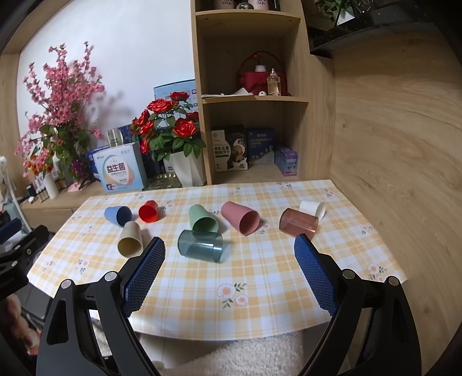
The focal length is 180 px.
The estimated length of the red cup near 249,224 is five inches.
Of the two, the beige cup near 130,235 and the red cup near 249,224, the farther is the red cup.
